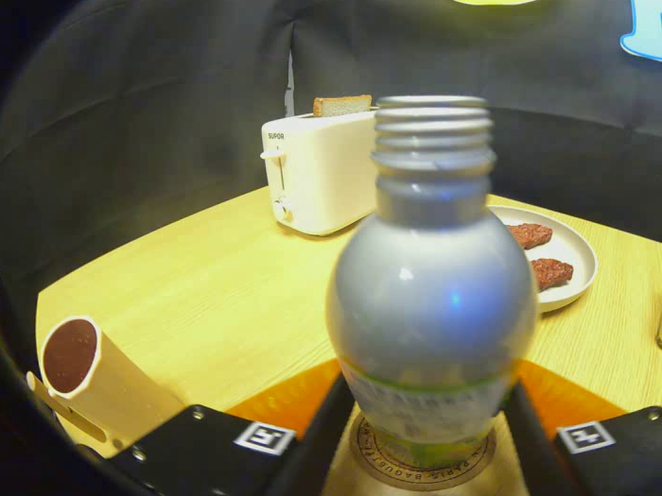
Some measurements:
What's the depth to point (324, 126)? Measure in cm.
34.9
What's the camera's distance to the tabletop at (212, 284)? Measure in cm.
37.9
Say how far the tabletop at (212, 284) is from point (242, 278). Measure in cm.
4.6
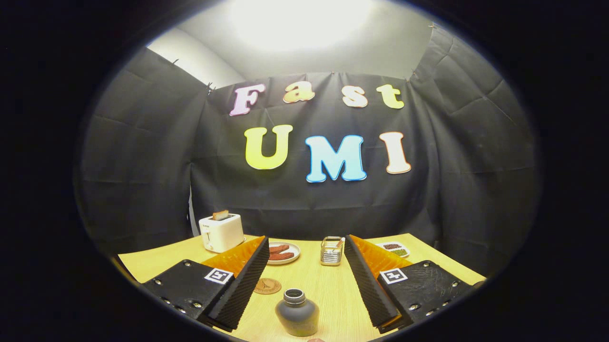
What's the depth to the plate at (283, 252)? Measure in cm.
55.2
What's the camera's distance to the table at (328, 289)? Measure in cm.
31.0
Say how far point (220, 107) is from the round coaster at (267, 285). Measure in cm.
147.9
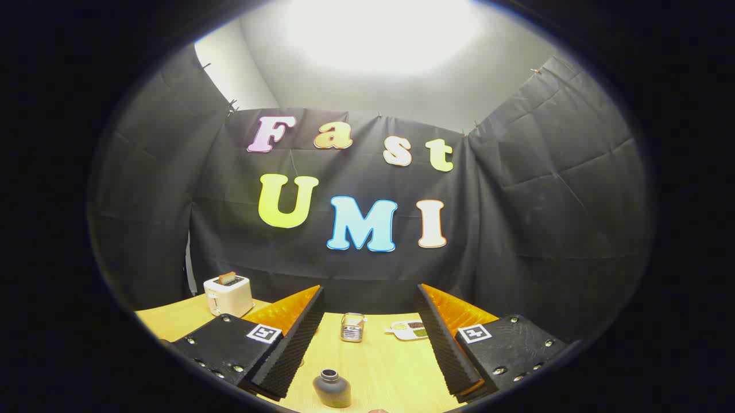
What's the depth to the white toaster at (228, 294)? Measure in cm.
45.0
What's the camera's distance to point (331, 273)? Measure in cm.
82.1
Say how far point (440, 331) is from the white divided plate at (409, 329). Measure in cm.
64.0
